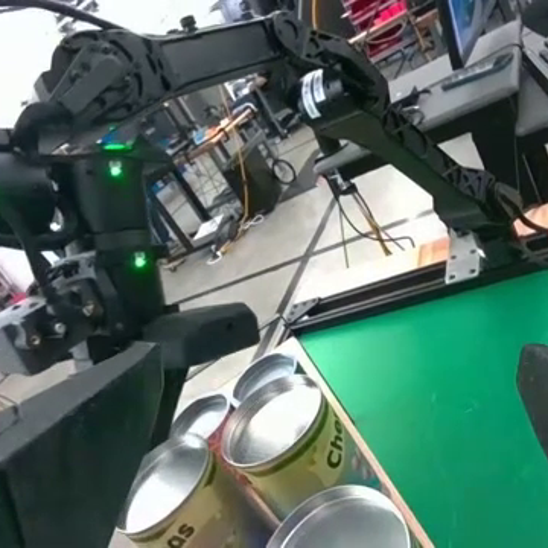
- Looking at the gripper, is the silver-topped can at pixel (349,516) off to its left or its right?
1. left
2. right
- 2
